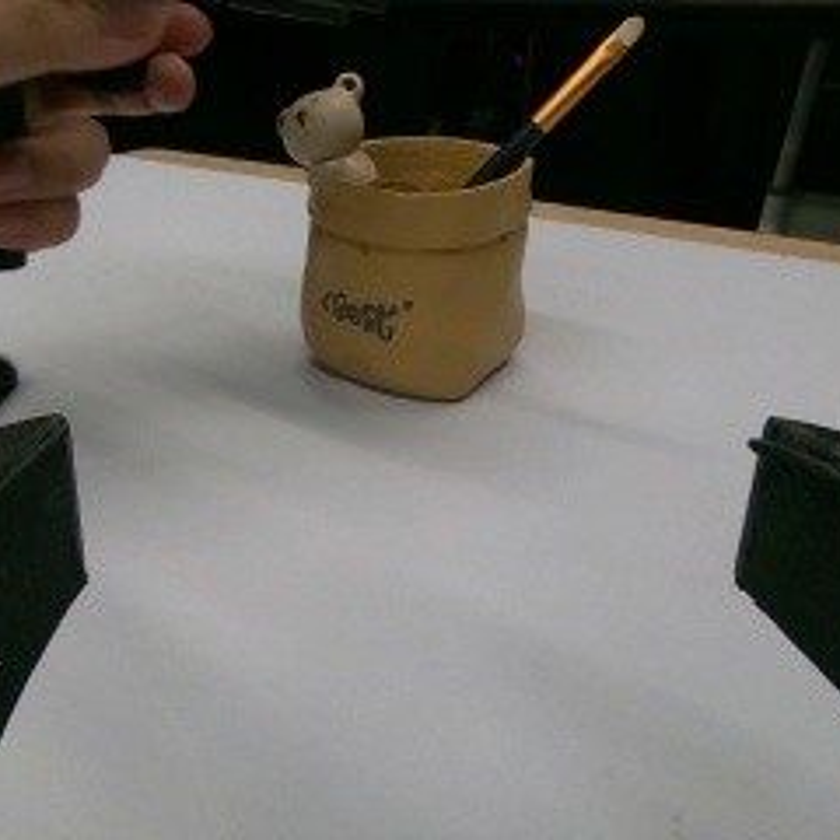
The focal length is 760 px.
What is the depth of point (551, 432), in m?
0.260
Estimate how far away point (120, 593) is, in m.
0.204
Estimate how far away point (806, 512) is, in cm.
8.7
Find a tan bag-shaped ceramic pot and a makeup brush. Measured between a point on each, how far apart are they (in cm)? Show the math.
Tan bag-shaped ceramic pot: pixel (411, 281), depth ≈ 25.4 cm
Makeup brush: pixel (614, 47), depth ≈ 24.7 cm
Offset across the image ≈ 10.1 cm
Depth offset = 25.4 - 24.7 = 0.7 cm
Total distance = √(offset across the image² + depth offset²) = √(10.1² + 0.7²) = 10.1 cm
